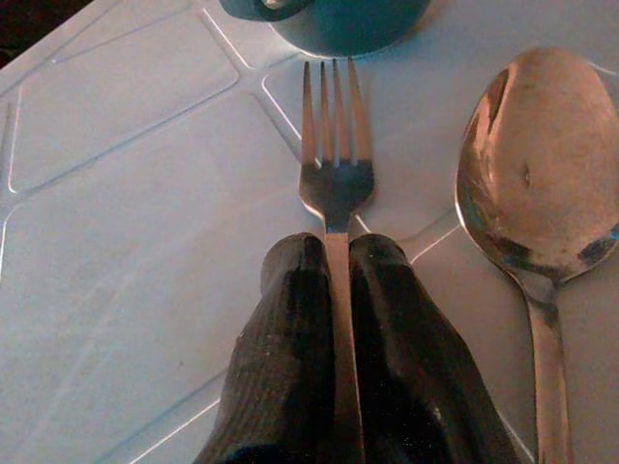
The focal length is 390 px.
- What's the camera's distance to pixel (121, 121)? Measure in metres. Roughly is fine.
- around 0.16 m
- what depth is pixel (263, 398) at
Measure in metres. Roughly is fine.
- around 0.06 m
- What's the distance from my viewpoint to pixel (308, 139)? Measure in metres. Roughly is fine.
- around 0.13 m
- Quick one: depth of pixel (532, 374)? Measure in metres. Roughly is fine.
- around 0.08 m
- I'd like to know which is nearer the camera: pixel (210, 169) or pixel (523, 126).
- pixel (523, 126)
